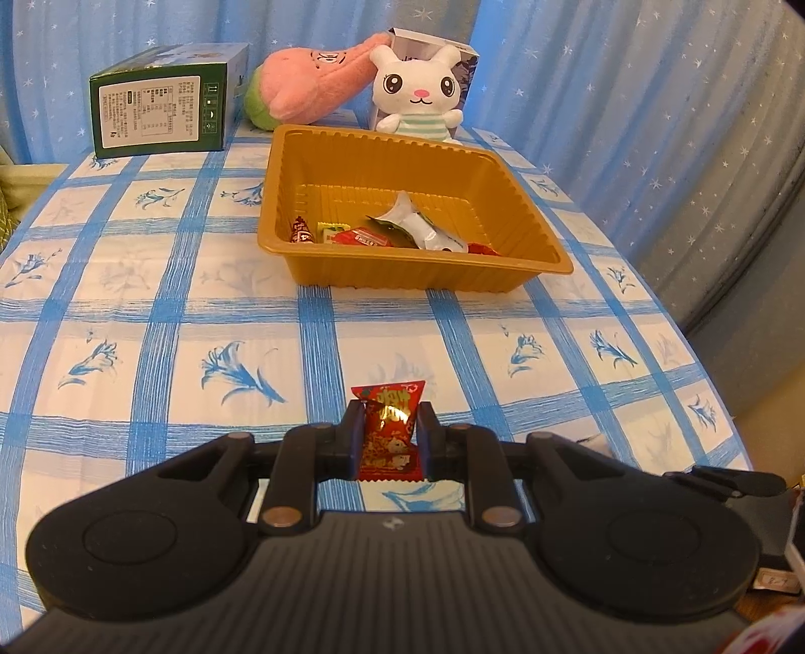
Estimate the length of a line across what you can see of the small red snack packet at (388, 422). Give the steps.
Real size ≈ 4.1 cm
Opposite edges: (388, 383), (389, 480)
Size in the image = √((389 − 388)² + (480 − 383)²) = 97 px
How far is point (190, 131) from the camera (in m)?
0.401
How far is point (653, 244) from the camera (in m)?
1.002
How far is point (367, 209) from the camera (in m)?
0.399
